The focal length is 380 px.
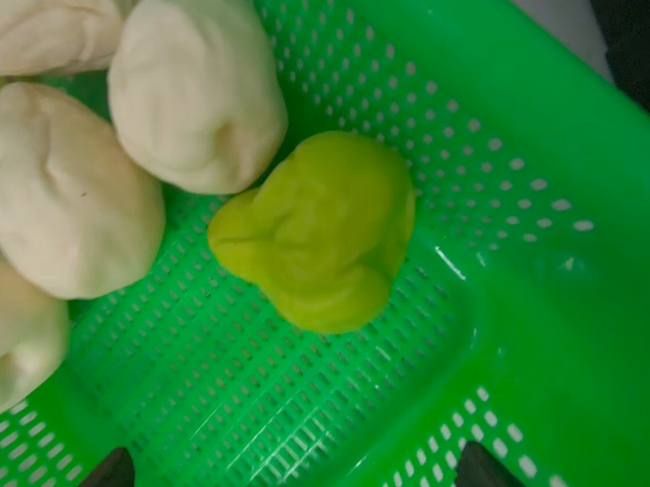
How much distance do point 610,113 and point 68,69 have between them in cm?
19.2

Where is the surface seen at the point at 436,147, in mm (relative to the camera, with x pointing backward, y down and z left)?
(-132, -30, -36)

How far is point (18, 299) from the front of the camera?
0.478ft

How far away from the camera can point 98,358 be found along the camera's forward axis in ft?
0.649

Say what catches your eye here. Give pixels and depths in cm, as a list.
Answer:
- basket [638, 269]: 9.7 cm

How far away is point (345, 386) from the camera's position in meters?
0.188

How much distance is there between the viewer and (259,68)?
5.13 inches

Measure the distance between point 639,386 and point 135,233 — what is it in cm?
16.6

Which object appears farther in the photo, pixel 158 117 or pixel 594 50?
pixel 594 50

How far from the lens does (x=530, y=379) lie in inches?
5.64

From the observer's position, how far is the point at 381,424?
0.186 metres

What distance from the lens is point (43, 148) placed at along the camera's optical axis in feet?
0.434

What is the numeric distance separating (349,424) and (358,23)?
16.1 cm

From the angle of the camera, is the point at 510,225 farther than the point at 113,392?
No

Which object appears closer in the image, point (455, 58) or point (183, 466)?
point (455, 58)

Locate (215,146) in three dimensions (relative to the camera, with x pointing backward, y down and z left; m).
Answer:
(-0.134, -0.032, 0.039)

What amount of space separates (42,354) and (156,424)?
6.9cm

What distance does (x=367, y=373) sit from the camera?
0.187 m
